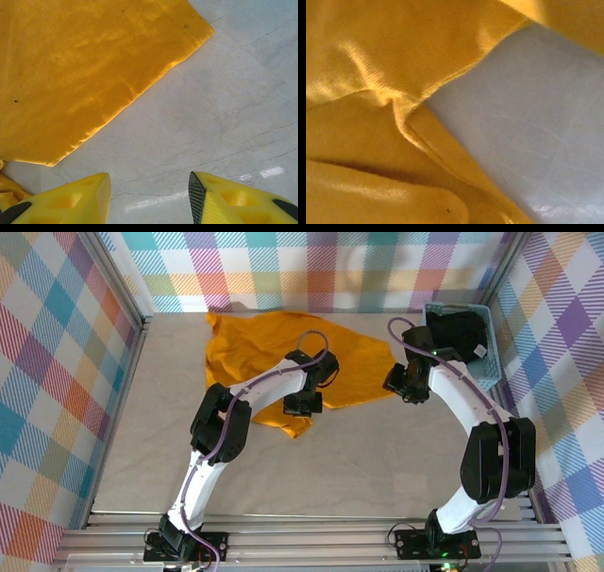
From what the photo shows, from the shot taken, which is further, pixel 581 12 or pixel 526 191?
pixel 526 191

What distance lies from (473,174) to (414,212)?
0.080 ft

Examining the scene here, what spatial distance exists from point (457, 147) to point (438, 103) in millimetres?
16

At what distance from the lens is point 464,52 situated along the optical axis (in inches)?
3.47

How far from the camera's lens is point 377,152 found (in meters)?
0.099

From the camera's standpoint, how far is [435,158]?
3.80 inches

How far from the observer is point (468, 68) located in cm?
8.9

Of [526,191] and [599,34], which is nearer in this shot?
[599,34]

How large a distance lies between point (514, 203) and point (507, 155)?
1.8cm

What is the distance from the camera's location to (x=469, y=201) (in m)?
0.101

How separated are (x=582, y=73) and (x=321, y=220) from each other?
0.100m

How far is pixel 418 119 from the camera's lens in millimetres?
95

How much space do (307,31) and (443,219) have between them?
73 mm

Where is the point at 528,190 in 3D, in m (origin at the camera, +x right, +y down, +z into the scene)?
(0.026, 0.028, 0.102)

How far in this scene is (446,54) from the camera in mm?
89

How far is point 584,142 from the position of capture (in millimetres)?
95

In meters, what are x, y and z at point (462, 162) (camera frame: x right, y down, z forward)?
(0.003, 0.017, 0.098)

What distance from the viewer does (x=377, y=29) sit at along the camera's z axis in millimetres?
87

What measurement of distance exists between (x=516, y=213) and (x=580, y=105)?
0.140 ft

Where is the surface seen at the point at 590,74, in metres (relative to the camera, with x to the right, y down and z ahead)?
(0.041, -0.011, 0.089)
